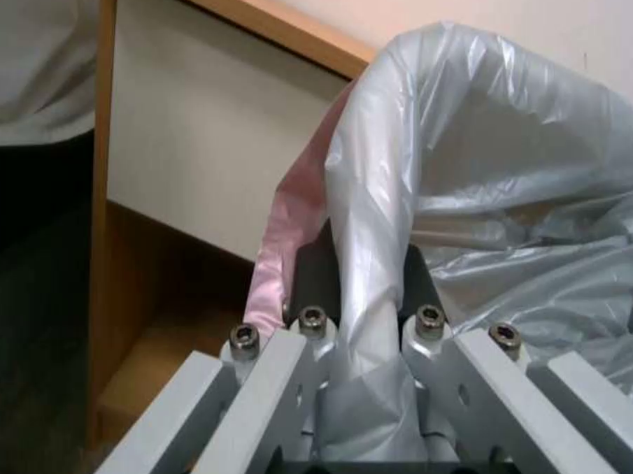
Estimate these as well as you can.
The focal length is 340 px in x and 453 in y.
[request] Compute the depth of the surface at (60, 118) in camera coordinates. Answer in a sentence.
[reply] Measured from the camera, the surface at (60, 118) is 31.6cm away.
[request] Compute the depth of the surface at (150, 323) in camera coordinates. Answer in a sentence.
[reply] Measured from the camera, the surface at (150, 323) is 51.4cm away.
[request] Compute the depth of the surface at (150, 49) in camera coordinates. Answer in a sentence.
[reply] Measured from the camera, the surface at (150, 49) is 26.3cm away.
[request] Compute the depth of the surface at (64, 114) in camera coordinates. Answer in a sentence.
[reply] Measured from the camera, the surface at (64, 114) is 32.1cm away.
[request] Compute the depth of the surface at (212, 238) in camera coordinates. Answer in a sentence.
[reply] Measured from the camera, the surface at (212, 238) is 31.4cm away.
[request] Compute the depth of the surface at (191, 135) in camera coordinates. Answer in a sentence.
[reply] Measured from the camera, the surface at (191, 135) is 28.2cm away.
